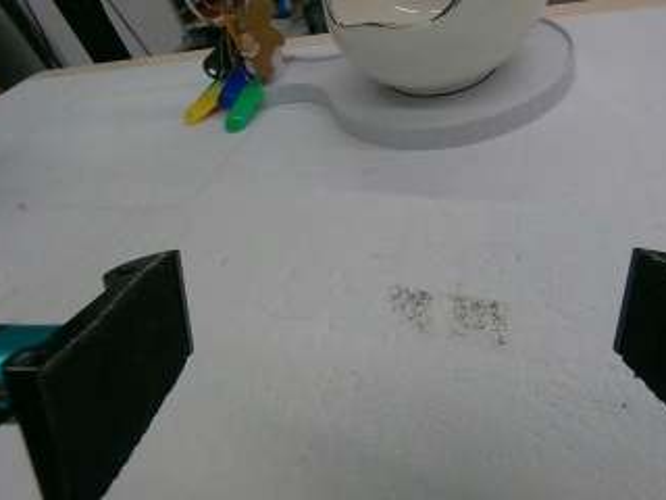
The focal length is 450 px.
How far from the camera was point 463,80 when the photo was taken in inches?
10.46

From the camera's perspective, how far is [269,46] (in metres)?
0.352

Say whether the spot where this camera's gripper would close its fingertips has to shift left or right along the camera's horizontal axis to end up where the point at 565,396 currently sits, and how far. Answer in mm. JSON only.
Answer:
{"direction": "right", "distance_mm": 65}

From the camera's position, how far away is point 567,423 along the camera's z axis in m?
0.144

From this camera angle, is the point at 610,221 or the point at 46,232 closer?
the point at 610,221

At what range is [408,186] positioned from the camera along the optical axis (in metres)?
0.251

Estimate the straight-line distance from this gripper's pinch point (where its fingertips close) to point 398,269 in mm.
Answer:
101

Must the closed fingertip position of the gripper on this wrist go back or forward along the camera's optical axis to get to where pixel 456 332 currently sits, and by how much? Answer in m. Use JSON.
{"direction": "forward", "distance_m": 0.067}

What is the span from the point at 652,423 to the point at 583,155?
0.143 metres

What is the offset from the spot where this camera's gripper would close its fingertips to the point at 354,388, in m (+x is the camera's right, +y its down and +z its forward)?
(-0.005, 0.047, 0.063)

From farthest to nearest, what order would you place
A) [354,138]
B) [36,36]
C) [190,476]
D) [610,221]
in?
[36,36] > [354,138] > [610,221] > [190,476]

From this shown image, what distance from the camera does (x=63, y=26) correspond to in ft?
4.496

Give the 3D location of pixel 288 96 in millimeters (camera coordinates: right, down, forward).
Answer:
(-35, -122, 363)

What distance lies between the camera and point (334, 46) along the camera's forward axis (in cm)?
42.9

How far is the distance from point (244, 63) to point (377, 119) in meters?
0.145

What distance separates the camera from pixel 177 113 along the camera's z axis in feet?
1.350

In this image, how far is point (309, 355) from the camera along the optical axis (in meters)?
0.192

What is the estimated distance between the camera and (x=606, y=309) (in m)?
0.167

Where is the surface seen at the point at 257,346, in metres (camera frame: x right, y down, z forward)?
(-0.033, 0.043, 0.202)

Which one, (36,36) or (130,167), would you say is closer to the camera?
(130,167)

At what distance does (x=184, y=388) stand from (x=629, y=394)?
171 mm

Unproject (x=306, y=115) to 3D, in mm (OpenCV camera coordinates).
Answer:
(-19, -101, 343)

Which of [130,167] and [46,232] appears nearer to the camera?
[46,232]

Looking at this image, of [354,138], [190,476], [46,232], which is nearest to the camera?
[190,476]

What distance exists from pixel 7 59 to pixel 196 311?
7.218ft

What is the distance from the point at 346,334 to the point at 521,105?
16.9 centimetres
